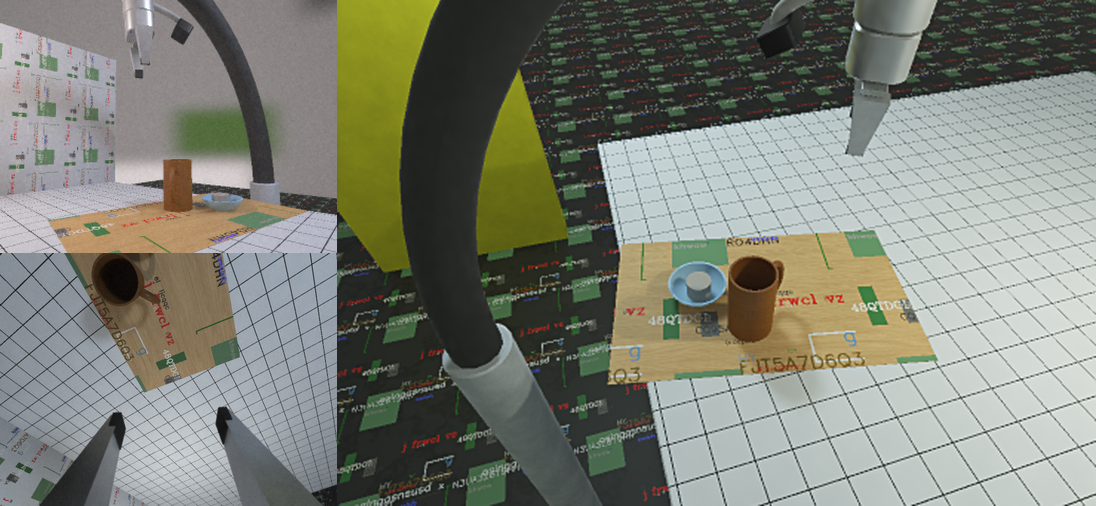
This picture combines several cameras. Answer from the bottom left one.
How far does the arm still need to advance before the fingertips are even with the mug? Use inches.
11.3 inches
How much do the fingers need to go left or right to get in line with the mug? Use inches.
3.5 inches left
